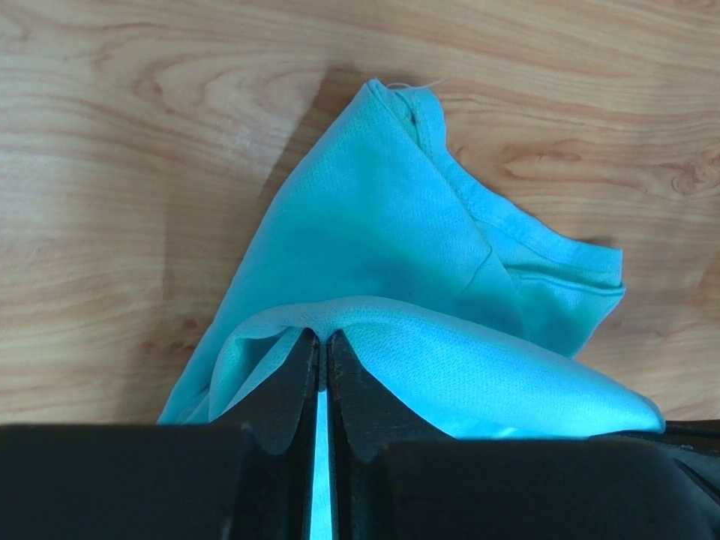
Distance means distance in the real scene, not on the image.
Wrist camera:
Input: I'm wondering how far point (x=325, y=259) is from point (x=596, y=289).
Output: Approximately 17.5 cm.
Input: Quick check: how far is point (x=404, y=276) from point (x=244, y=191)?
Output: Looks like 8.2 cm.
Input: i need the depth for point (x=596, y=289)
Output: About 28.9 cm from the camera.
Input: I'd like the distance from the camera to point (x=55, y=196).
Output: Depth: 15.4 cm.
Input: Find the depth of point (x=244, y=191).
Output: 18.2 cm from the camera.
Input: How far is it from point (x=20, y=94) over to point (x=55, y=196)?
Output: roughly 3.2 cm
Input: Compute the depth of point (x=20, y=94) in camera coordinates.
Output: It's about 13.9 cm away.
